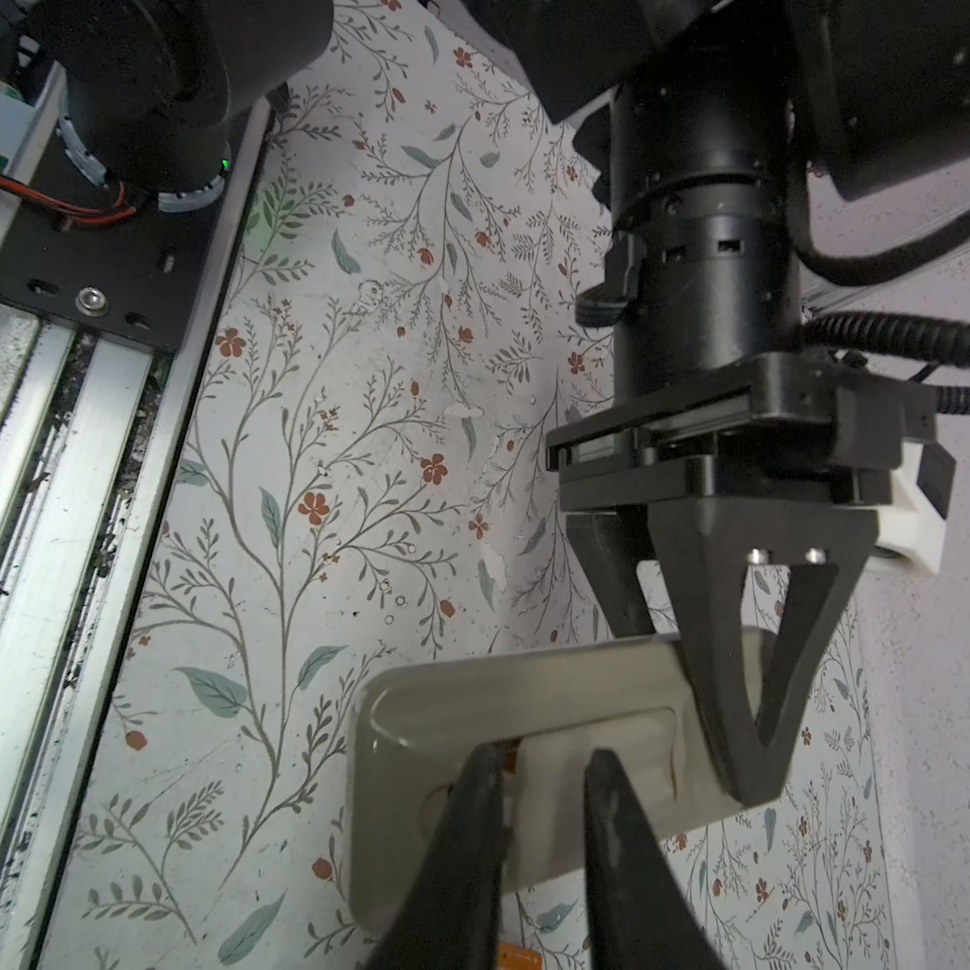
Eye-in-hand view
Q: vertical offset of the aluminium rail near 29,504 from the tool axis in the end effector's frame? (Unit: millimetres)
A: Down 27 mm.
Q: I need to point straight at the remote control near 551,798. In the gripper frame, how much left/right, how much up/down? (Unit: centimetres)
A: Right 0.2 cm / down 2.7 cm.
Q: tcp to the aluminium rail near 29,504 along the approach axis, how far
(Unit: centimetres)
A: ~13.8 cm.
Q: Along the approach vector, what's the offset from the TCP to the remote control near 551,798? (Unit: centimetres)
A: ~1.5 cm.
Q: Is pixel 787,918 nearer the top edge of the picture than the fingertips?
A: No.
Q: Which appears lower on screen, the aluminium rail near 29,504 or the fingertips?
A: The fingertips.
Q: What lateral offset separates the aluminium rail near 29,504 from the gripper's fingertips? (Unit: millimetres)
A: Left 215 mm.
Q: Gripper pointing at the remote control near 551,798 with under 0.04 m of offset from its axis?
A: Yes.
